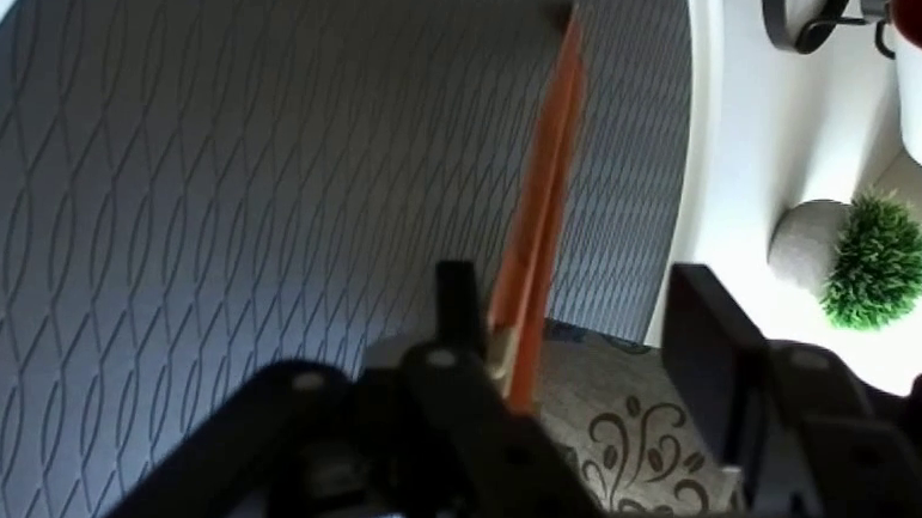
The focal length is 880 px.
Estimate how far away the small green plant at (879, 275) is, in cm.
72.0
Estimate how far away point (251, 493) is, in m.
0.096
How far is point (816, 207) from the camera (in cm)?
74.0
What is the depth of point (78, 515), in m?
0.225
